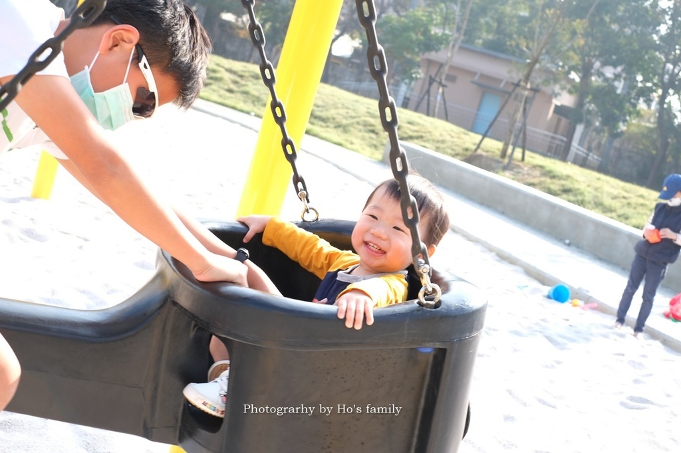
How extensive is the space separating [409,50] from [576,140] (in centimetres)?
702

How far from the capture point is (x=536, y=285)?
17.1ft

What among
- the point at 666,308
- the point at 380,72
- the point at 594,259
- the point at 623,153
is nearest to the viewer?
the point at 380,72

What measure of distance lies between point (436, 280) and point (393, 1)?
31.2 metres

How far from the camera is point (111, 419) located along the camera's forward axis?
4.76 feet

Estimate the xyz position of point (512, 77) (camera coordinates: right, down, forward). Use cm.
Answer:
(602, -523, 2541)

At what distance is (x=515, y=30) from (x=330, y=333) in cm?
2843

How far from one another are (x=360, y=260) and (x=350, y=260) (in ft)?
0.21

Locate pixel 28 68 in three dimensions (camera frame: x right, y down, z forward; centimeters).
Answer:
(-44, -23, 103)

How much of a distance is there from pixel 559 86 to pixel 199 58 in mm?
25022

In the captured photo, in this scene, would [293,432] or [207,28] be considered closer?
[293,432]

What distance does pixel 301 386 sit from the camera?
1.35 meters

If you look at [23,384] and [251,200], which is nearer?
[23,384]

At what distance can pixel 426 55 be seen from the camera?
2958 cm

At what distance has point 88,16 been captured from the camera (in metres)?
1.04

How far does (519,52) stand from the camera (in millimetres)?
28188

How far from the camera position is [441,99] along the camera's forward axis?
29547 millimetres

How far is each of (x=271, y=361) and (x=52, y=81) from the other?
2.05 ft

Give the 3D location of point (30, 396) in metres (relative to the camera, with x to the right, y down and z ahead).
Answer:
(-0.60, 0.33, 1.41)

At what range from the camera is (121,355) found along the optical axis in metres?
1.44

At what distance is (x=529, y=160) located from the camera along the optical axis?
15578mm

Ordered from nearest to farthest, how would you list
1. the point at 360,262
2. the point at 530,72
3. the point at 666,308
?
the point at 360,262 < the point at 666,308 < the point at 530,72

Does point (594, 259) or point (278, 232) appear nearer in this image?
point (278, 232)
